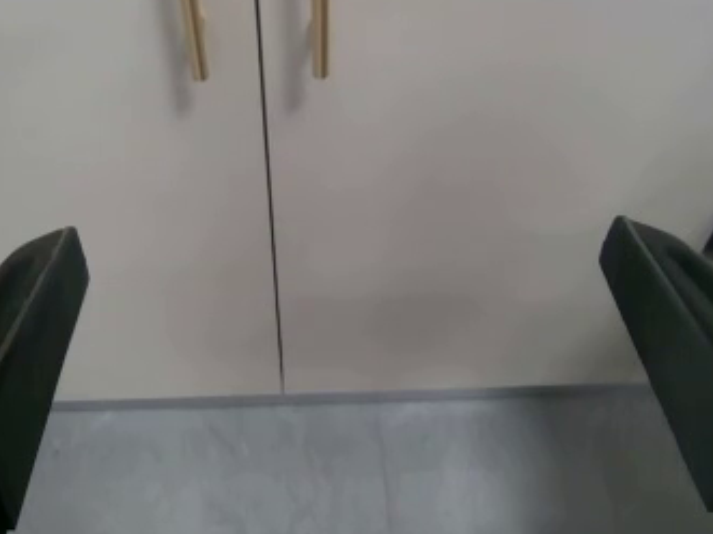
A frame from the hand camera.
- depth to the cupboard doors @ (253, 138): 20.4 in
- the spot at pixel (608, 1) depth from viewpoint: 18.6 in
- the spot at pixel (552, 317) / the cupboard doors @ (253, 138) distance: 15.3 in
- 3D distance between the spot at pixel (365, 440) and the spot at pixel (102, 46): 23.6 in
- the spot at pixel (608, 1) → the spot at pixel (278, 300) length: 14.6 in
- the spot at pixel (365, 440) range from camera: 35.0 in
